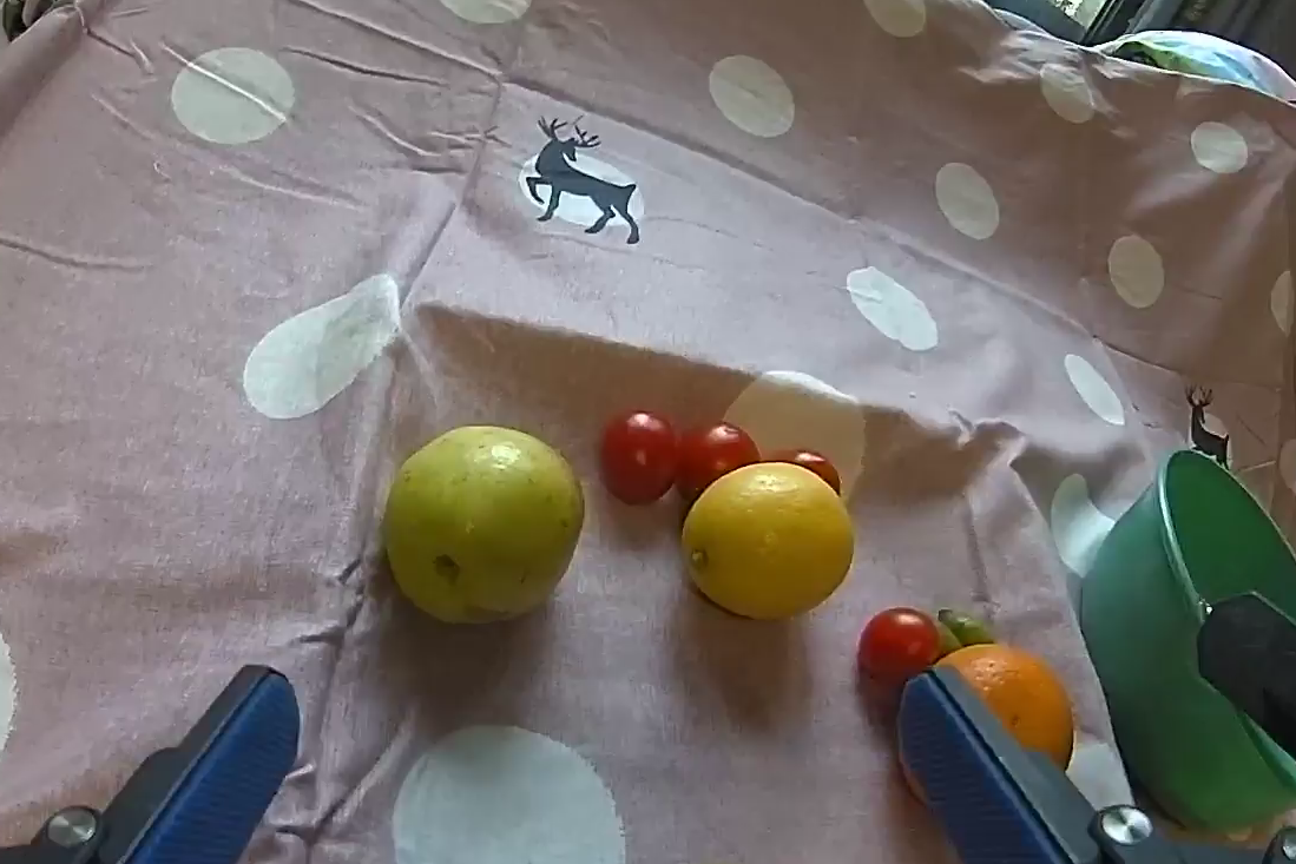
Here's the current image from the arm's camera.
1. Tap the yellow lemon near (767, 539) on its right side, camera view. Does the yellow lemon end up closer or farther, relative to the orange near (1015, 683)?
farther
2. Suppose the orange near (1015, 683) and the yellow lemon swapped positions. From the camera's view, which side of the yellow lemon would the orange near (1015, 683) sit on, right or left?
left
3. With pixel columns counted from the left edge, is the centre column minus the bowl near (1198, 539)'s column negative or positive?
negative
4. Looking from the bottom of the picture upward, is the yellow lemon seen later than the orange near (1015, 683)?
yes
